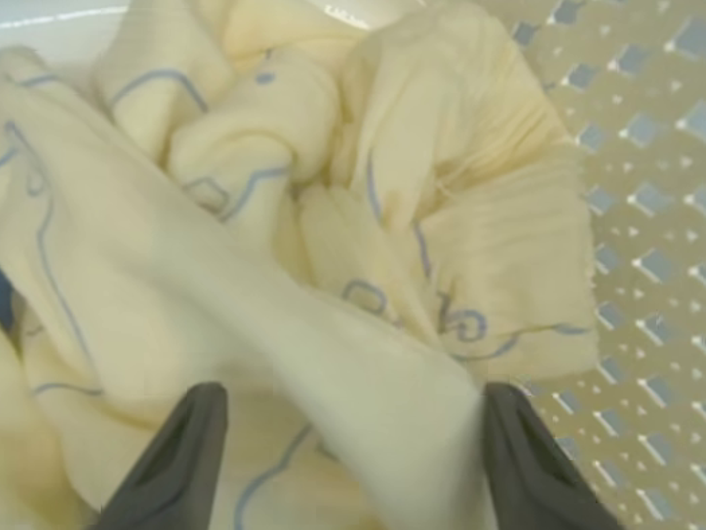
camera distance the point at (227, 50) minus the point at (24, 406): 25 mm
the point at (474, 89) observed depth: 138 mm
the point at (686, 491) z distance from camera: 133 mm
true distance the point at (656, 46) to the point at (236, 207): 83 mm
